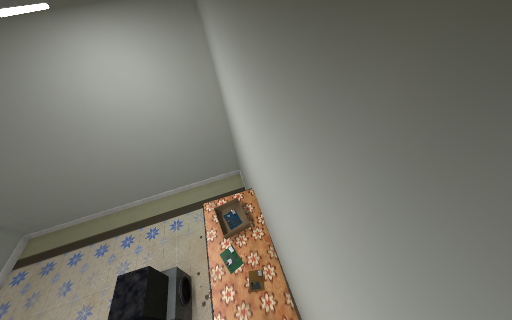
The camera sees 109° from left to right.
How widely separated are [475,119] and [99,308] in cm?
315.5

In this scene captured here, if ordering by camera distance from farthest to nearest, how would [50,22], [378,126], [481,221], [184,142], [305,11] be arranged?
[184,142], [50,22], [305,11], [378,126], [481,221]

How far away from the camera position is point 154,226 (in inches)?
105.26

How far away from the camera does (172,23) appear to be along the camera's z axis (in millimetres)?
1653

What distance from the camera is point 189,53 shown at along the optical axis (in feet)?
6.037

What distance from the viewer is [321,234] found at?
34.9cm

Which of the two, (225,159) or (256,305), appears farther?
(225,159)

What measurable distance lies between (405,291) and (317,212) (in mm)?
164

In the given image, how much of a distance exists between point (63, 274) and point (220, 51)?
3319 millimetres

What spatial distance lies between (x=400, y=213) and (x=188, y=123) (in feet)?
7.972

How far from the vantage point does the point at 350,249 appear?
25.8 cm

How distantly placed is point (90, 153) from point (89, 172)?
323 mm

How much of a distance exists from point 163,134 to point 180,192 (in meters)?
1.134

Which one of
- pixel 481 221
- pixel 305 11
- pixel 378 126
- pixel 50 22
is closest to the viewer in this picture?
pixel 481 221

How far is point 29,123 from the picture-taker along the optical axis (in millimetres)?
1822

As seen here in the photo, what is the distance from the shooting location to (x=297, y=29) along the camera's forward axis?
0.224 m

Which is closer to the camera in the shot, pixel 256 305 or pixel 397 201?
pixel 397 201

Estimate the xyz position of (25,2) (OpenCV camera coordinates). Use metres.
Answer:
(-1.173, -0.802, 0.941)

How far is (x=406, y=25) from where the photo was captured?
4.37 inches

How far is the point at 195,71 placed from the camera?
1962 millimetres

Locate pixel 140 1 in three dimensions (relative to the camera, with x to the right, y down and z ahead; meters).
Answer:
(-0.940, -1.289, 1.504)

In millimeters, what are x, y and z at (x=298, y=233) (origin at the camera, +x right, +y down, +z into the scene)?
(119, 206, 518)

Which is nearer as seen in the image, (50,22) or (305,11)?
(305,11)
